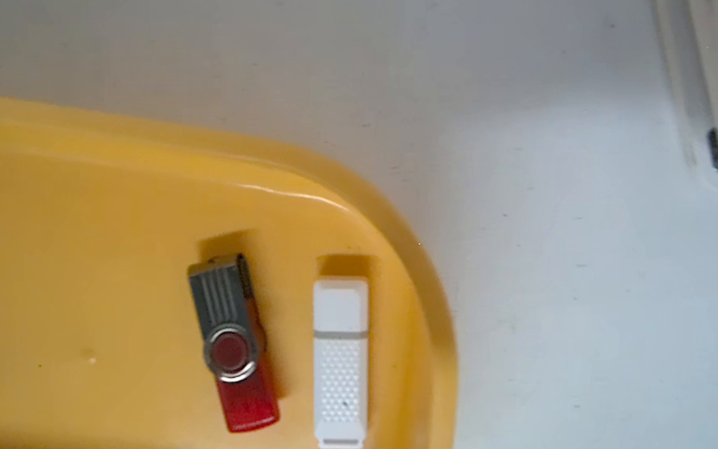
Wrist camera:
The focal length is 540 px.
From the look of it, point (133,218) is 19 centimeters from the camera.
The z-distance from the camera to point (10,48) is 19 centimeters.
The distance between the camera and point (601,397) comes out to 18 centimeters.
Between point (141,250) and point (133,218), the distance is 1 centimeter.
The depth of point (646,422) is 18 centimeters.
